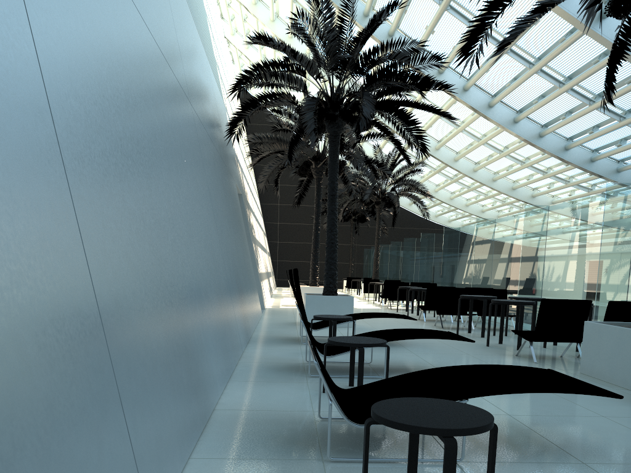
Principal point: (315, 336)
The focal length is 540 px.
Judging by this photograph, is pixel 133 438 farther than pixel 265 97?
No

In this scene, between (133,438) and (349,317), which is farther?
(349,317)

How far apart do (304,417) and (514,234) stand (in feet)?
33.5

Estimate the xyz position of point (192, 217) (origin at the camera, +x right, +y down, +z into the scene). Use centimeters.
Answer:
(-118, -114, 516)

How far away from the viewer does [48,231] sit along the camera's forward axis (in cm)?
185

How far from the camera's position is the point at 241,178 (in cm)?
1670

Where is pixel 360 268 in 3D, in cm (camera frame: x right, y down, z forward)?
(301, -456, 3622)

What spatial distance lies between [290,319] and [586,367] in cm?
714

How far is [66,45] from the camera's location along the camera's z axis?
95.4 inches

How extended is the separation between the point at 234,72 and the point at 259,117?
2.96 m

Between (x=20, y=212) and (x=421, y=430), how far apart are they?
166 centimetres

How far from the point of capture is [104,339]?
2191mm

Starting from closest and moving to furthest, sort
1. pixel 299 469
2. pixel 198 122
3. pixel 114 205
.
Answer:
pixel 114 205 → pixel 299 469 → pixel 198 122

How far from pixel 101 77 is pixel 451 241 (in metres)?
14.9

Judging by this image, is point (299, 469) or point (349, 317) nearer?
point (299, 469)

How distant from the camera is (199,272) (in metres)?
4.97

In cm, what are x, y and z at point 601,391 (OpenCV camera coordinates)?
(182, 35, 342)

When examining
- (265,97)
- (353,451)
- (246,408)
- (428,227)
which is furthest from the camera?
(428,227)

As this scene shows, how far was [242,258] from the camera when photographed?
10.5 metres

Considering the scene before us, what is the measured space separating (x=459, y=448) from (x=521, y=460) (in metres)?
0.39

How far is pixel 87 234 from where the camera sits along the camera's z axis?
223cm

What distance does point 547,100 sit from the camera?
49.3 feet

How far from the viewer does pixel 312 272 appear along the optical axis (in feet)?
56.8
